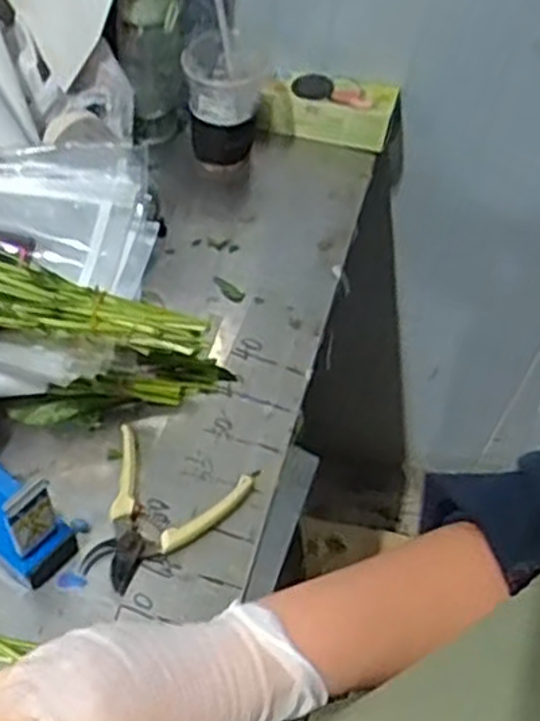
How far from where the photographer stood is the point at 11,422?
2.462 feet

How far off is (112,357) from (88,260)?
10.4cm

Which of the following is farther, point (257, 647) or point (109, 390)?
point (109, 390)

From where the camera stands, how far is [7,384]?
27.93 inches

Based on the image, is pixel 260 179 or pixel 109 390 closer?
pixel 109 390

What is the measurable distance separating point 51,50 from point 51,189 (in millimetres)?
208

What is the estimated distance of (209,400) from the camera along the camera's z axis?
0.773 metres

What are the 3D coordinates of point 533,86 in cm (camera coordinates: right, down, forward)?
(23.0, -23.5, 83.6)

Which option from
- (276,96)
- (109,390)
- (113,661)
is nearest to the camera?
(113,661)

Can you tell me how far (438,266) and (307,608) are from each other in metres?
0.748

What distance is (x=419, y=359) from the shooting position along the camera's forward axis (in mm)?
1182

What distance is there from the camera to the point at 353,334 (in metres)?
1.168

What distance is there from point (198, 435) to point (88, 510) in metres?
0.124

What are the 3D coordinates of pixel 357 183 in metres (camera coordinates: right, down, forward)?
(0.082, -0.170, 0.895)

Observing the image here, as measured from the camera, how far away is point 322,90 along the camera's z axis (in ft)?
2.912

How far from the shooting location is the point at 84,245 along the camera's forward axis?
77.7cm

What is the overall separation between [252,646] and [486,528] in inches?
5.16

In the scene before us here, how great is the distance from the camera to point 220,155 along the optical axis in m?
0.906

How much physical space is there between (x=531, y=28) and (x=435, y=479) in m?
0.517

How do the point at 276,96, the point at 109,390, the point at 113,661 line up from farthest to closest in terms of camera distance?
the point at 276,96, the point at 109,390, the point at 113,661

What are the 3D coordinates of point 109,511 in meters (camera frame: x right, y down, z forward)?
(-0.140, 0.132, 0.691)

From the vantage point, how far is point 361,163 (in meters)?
0.900

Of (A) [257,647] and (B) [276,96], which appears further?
(B) [276,96]
